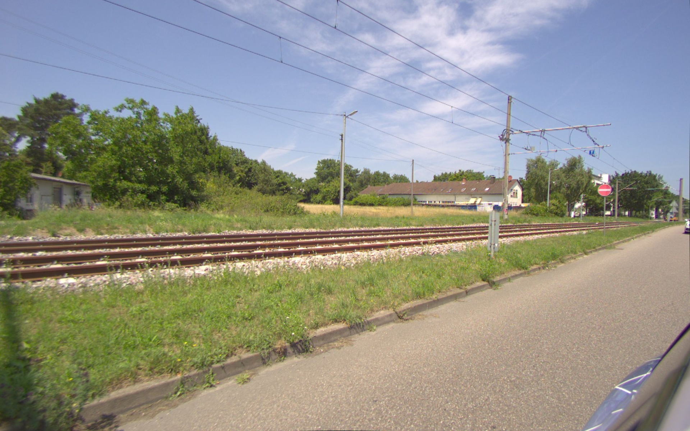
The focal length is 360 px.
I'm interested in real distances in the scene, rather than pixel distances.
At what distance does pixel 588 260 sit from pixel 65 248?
13.7 m

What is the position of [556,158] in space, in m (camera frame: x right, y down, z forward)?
(46.86, -11.13, 77.53)

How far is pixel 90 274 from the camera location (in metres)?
5.22

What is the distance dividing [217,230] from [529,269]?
31.3 ft

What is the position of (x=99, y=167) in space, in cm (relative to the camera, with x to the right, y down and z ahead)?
(-1647, -286, 2439)

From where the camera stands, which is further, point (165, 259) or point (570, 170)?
point (570, 170)

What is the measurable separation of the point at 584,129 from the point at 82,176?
117ft

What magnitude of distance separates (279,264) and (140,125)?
26.7 m

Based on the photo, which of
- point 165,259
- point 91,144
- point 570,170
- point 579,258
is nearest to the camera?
point 165,259

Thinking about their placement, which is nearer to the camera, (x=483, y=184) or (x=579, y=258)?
(x=579, y=258)

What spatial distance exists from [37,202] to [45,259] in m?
42.7

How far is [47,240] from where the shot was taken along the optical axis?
8902 mm

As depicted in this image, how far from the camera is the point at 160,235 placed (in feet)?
35.2

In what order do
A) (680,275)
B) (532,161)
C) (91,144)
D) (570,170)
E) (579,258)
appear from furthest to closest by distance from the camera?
1. (532,161)
2. (570,170)
3. (91,144)
4. (579,258)
5. (680,275)

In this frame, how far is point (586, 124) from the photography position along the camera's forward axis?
87.4 feet

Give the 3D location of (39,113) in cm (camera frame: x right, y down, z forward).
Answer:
(-5419, -1699, 6430)

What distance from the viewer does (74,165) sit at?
26.4 meters

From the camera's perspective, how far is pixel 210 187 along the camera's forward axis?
119 ft

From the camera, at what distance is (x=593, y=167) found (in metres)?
69.6

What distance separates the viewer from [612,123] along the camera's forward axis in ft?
83.8

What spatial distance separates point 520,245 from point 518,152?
69.3 ft

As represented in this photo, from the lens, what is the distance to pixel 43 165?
61.6 metres

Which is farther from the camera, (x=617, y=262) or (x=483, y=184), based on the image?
(x=483, y=184)
